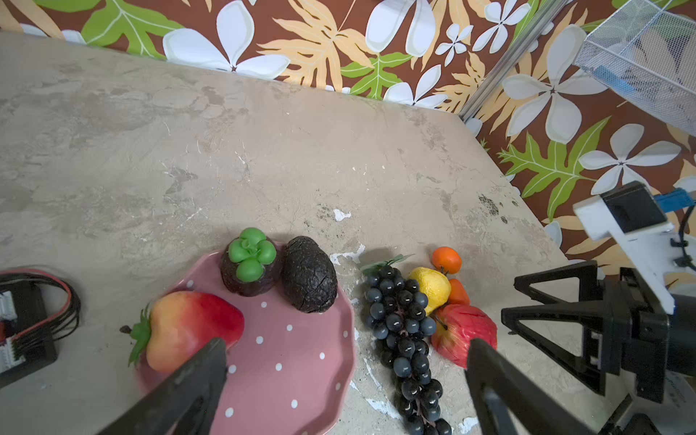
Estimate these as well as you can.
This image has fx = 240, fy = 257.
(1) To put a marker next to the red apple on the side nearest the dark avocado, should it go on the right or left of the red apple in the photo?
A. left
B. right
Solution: B
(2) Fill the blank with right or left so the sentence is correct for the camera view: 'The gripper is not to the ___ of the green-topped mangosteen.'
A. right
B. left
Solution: B
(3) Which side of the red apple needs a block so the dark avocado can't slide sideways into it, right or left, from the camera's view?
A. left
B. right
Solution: B
